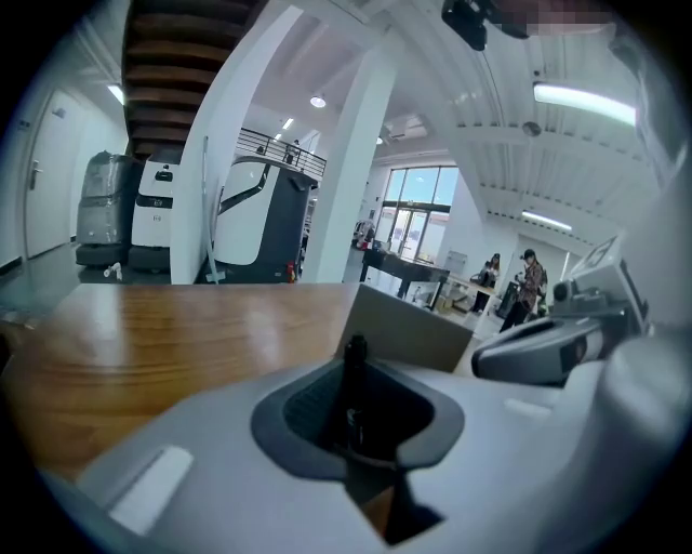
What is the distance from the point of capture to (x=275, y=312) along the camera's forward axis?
0.328 metres

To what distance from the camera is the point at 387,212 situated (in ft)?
22.605

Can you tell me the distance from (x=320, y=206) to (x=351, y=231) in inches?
10.17

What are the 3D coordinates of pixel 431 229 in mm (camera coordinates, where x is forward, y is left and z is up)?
(5663, -3172, 1796)

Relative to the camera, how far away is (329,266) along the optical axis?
101.5 cm

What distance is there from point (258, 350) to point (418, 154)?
7548mm

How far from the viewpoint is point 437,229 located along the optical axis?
18.077 ft

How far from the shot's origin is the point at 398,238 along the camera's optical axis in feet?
21.710

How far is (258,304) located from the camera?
1.108 feet

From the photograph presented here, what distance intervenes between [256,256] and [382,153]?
7787 millimetres

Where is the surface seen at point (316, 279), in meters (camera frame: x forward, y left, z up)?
(0.998, 0.198, -0.016)

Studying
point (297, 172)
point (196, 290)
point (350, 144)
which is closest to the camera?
point (196, 290)

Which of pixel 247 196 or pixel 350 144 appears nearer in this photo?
pixel 350 144

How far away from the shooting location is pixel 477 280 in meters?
2.445

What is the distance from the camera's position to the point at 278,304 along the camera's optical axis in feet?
1.187

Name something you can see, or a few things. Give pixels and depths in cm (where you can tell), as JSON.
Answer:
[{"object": "grey box-shaped pen holder", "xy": [416, 330], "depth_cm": 9.5}, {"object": "black marker", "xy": [354, 382]}]

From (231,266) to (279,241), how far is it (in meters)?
0.396

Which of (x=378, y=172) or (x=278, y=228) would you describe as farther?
(x=378, y=172)
